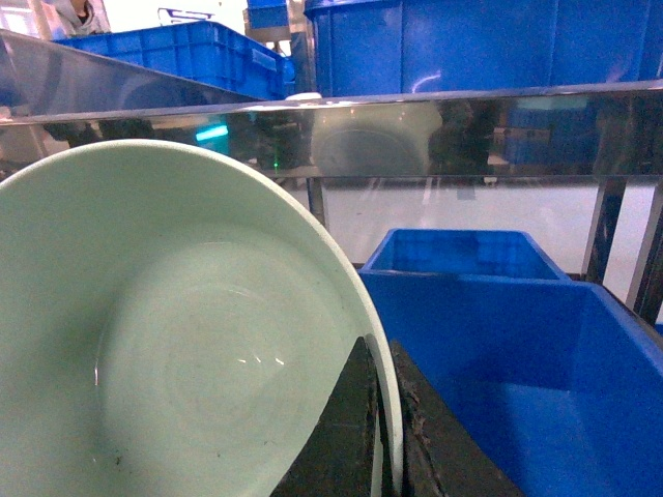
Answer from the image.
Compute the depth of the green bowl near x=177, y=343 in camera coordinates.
about 126 millimeters
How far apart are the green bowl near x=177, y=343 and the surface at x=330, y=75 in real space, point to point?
about 565 millimeters
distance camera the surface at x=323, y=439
about 67 millimeters
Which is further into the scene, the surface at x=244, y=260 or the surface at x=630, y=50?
the surface at x=630, y=50
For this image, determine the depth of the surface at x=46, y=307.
about 117 millimeters
